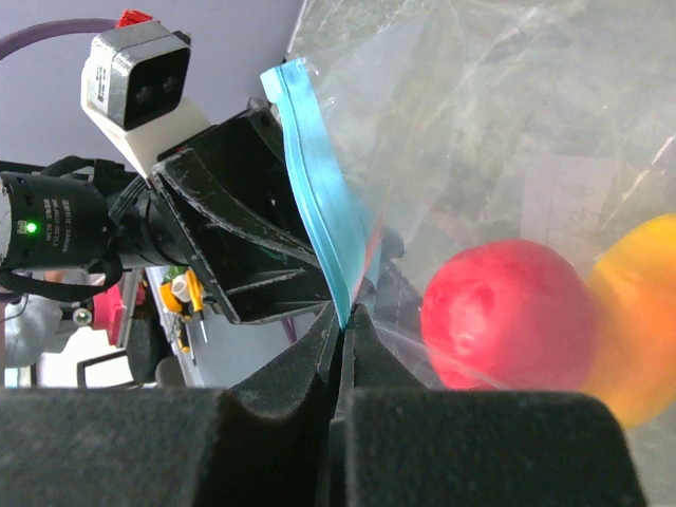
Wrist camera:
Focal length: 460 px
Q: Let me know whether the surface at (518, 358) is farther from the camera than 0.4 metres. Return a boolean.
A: False
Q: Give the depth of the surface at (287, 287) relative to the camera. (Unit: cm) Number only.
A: 25.2
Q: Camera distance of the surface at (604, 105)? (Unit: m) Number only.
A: 0.291
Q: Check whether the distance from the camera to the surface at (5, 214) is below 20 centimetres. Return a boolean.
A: False
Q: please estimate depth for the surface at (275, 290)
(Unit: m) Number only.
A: 0.257
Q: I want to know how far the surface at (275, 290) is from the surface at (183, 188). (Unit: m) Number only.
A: 0.073
